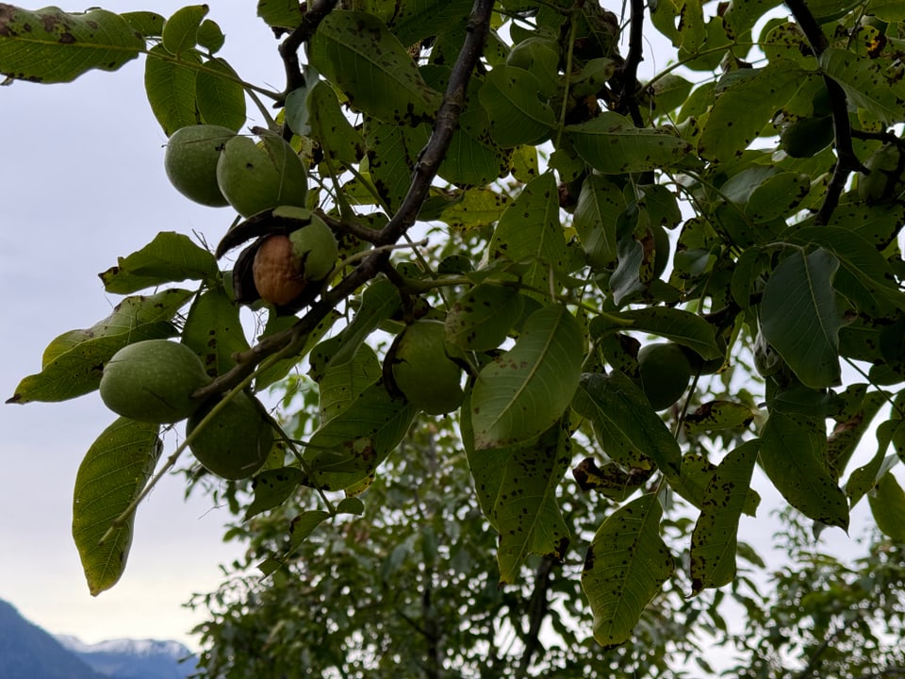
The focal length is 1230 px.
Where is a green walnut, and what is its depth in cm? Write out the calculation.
Position in the image: (153, 381)
Edges: (101, 386), (209, 376)
Apparent size = √((209 - 101)² + (386 - 376)²) = 108 px
Physical size ≈ 4.7 cm
Distance = focal length × physical size / apparent size = 1230 × 4.7 / 108 = 53.5 cm
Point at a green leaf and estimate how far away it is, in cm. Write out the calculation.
Position in the image: (99, 345)
Edges: (7, 402), (191, 290)
Apparent size = √((191 - 7)² + (402 - 290)²) = 215 px
Physical size ≈ 10.4 cm
Distance = focal length × physical size / apparent size = 1230 × 10.4 / 215 = 59.5 cm
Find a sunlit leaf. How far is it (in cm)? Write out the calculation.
Position in the image: (522, 494)
Edges: (517, 443), (517, 581)
Apparent size = 581 - 443 = 138 px
Physical size ≈ 7.3 cm
Distance = focal length × physical size / apparent size = 1230 × 7.3 / 138 = 65.1 cm
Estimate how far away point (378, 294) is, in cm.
58.7
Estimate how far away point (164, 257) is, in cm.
60.4
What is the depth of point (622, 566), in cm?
70.8
